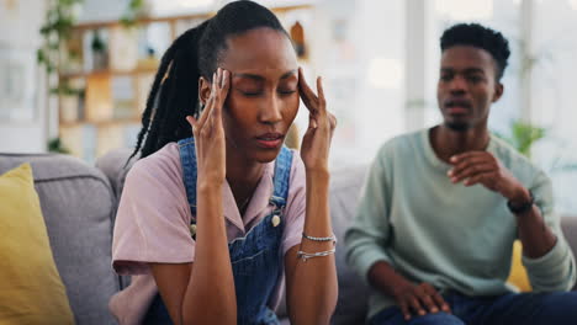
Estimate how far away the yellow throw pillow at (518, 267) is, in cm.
193.5
